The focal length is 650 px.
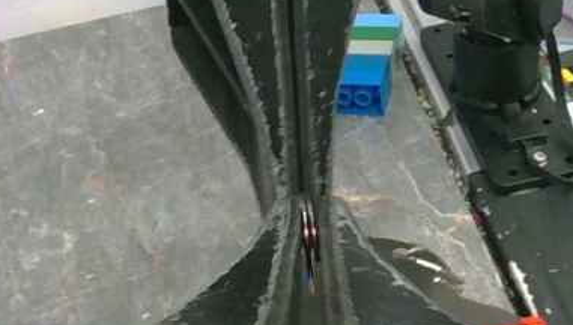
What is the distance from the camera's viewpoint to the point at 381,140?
0.488 metres

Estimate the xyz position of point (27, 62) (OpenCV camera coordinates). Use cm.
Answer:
(-26.1, -10.2, 66.5)

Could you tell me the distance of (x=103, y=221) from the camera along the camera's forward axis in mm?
482

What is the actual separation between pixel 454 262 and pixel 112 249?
232mm

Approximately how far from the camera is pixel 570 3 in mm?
566

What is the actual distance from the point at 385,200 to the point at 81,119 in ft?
0.940

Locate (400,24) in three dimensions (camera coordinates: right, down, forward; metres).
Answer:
(0.097, -0.117, 0.546)

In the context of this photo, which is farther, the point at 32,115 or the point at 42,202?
the point at 32,115

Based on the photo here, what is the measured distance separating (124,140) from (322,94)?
1.380ft

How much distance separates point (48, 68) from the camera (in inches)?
25.50

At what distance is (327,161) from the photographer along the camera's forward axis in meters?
0.155

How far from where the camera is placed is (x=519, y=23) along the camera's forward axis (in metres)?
0.396

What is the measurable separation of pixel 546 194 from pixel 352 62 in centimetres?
17.9

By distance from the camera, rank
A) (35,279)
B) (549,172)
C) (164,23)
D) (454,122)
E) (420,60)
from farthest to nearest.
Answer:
(164,23)
(420,60)
(454,122)
(35,279)
(549,172)

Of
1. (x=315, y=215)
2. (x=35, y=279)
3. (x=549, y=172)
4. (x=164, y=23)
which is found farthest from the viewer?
(x=164, y=23)

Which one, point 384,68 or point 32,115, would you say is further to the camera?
point 32,115

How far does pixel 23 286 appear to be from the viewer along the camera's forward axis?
45.2 cm

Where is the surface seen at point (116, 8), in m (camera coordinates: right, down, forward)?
(-0.194, -0.177, 0.746)

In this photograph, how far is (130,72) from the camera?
61.5cm

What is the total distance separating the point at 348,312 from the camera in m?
0.083

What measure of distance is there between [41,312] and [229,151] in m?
0.174

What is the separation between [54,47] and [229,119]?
0.558m

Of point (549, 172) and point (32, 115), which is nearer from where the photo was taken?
point (549, 172)
